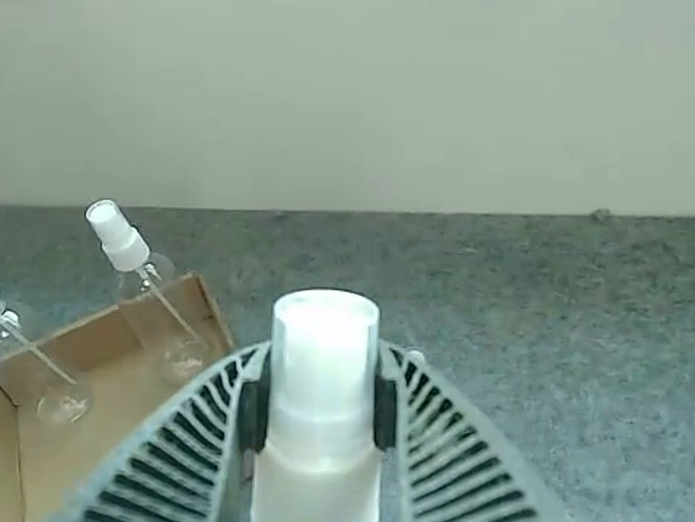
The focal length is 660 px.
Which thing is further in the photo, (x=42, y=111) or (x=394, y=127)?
(x=42, y=111)

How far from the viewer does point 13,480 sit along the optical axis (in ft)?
1.351

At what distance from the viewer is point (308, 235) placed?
0.549 meters

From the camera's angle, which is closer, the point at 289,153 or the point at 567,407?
the point at 567,407

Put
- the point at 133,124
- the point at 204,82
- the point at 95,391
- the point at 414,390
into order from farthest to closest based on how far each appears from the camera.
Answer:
the point at 133,124
the point at 204,82
the point at 95,391
the point at 414,390

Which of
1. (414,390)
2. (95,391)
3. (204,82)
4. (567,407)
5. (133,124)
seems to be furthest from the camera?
(133,124)

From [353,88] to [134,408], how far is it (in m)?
0.271

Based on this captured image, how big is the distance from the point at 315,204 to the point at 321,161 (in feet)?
0.158

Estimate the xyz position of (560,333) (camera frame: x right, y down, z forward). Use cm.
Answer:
(13.8, 4.7, 42.8)

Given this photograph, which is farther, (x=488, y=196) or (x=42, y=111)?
(x=42, y=111)

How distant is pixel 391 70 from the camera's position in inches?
18.15

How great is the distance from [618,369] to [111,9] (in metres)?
0.431

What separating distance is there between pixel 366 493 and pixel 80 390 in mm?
389

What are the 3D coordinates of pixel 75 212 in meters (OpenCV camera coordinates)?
(-0.264, -0.048, 0.642)

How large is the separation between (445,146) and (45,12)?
322 millimetres

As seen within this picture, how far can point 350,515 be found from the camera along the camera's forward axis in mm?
124

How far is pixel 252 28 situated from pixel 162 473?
0.424 m

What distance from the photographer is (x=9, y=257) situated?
607 millimetres

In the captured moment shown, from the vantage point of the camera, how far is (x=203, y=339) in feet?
1.529

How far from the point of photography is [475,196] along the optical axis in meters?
0.519

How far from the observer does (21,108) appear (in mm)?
580

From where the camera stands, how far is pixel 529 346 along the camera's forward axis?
42.4cm

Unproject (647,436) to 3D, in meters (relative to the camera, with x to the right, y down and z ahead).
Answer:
(0.165, 0.097, 0.365)
